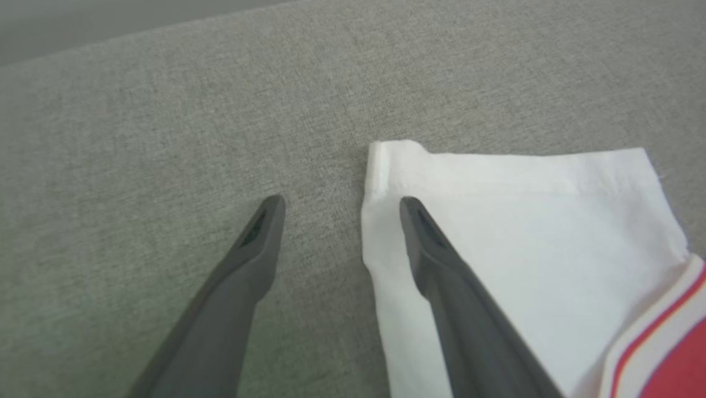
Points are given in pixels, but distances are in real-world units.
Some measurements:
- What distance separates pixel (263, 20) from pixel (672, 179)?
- 204 mm
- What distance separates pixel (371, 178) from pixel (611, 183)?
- 105 mm
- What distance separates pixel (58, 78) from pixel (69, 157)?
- 38 mm
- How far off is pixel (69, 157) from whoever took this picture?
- 110 mm
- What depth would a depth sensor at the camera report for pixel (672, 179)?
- 137 mm
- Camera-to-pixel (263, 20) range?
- 136 mm
